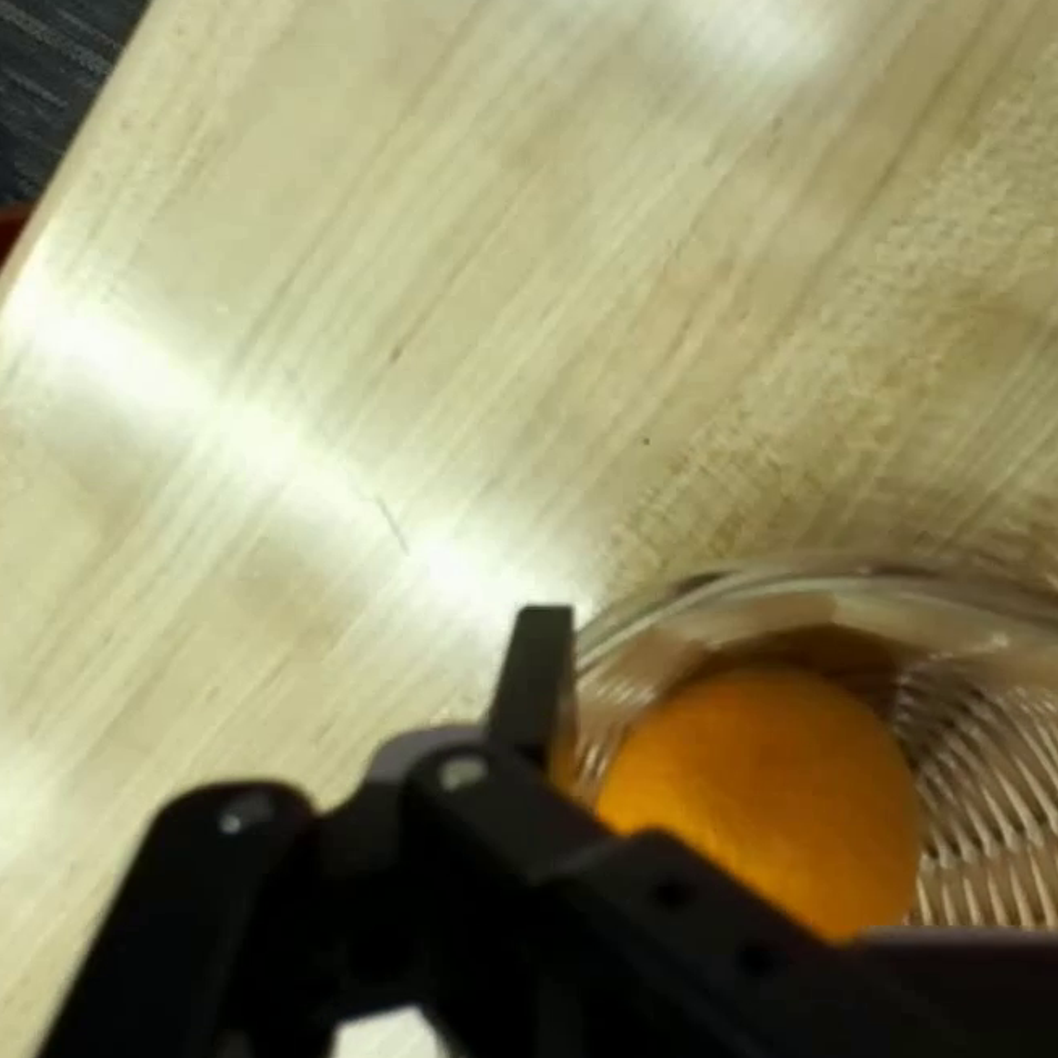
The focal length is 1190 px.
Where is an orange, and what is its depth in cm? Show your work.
Pixel: (757, 764)
Edge pixels: (646, 716), (918, 856)
Size in pixels = sqrt((918 - 646)^2 + (856 - 716)^2) = 306 px
Physical size: about 5.1 cm
Depth = focal length * physical size / size in pixels = 1190 * 5.1 / 306 = 19.8 cm
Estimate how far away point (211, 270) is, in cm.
23.6
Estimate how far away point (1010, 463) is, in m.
0.215
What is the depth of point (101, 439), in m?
0.254
